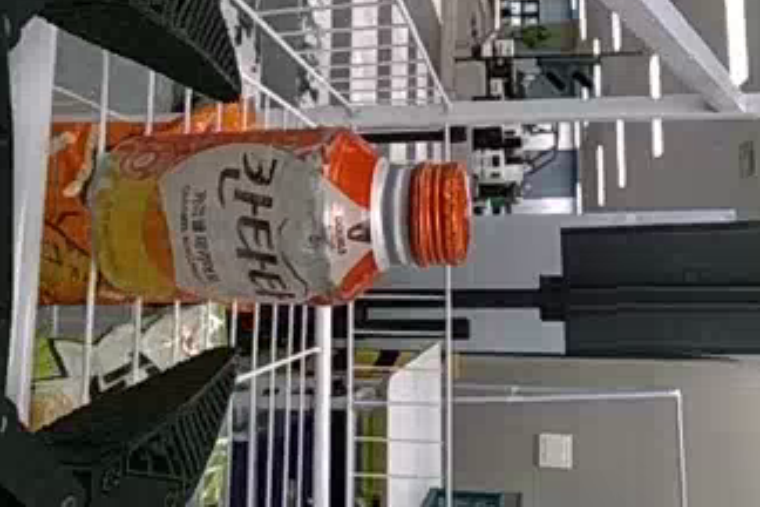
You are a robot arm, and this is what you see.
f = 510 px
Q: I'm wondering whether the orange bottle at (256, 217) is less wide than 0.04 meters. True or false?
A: false
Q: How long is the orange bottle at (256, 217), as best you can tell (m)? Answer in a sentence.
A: The longest visible dimension of the orange bottle at (256, 217) is 0.128 meters.
